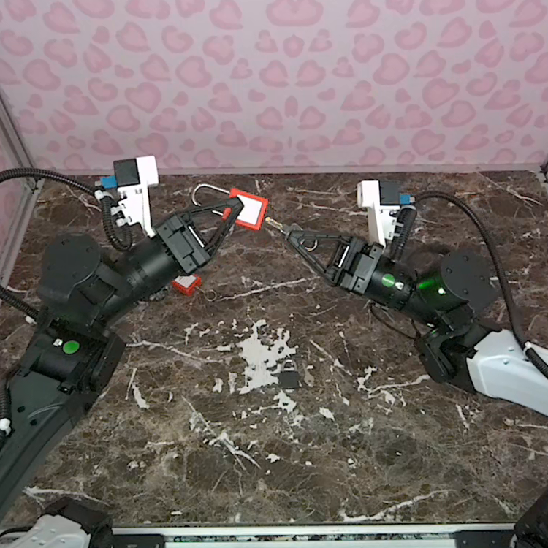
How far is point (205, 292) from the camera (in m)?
1.023
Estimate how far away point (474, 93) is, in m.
1.119
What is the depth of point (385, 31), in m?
1.011
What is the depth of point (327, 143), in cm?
121.9
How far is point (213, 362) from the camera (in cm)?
94.2
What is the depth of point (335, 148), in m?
1.226
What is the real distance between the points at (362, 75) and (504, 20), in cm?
27.0
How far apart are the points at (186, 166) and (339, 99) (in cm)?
38.4
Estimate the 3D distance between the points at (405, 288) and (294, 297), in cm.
40.2
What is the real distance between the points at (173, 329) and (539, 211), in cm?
79.3
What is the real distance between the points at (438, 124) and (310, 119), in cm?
27.6
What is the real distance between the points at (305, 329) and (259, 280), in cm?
13.2
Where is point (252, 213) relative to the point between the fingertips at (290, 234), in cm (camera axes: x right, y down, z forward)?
-4.6, -2.6, -3.5
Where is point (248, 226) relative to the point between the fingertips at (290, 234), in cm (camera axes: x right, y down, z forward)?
-5.1, -1.1, -3.9
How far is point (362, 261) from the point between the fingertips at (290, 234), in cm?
9.7
